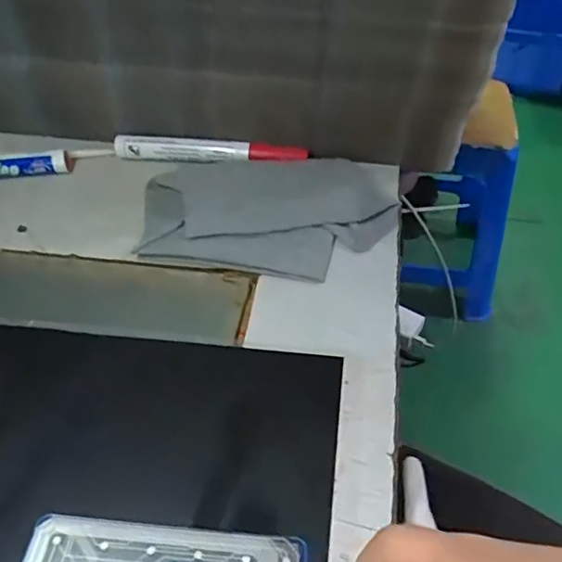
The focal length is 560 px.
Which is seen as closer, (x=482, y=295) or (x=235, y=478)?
(x=235, y=478)

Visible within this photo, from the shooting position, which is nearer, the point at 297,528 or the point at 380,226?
the point at 297,528

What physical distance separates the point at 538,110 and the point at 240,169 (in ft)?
6.795

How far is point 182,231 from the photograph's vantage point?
0.343 meters

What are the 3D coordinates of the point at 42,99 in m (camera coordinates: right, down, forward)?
(-0.176, -0.134, 0.410)

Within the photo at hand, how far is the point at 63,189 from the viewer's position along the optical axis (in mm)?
394

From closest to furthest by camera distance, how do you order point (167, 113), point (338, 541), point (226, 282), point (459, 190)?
1. point (338, 541)
2. point (226, 282)
3. point (167, 113)
4. point (459, 190)

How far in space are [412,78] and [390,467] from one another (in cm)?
22.2

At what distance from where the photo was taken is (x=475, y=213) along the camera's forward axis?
1.261 meters

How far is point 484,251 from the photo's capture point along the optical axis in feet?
4.419

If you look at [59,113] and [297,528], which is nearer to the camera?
[297,528]

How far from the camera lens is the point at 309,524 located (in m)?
0.229

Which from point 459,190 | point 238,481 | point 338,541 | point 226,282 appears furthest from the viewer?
point 459,190

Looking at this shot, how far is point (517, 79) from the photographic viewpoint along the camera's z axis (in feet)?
8.227

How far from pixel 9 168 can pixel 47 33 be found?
0.314ft

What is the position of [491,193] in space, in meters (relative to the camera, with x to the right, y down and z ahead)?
(0.455, -0.190, 1.204)

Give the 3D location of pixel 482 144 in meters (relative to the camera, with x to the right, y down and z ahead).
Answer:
(0.427, -0.289, 1.175)

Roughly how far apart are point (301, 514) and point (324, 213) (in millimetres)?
183

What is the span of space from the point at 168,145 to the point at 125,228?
0.264 ft

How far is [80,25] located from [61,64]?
0.119 ft

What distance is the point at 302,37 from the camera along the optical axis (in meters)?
0.329

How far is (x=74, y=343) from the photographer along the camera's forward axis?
0.299 meters

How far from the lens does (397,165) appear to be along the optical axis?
1.307ft
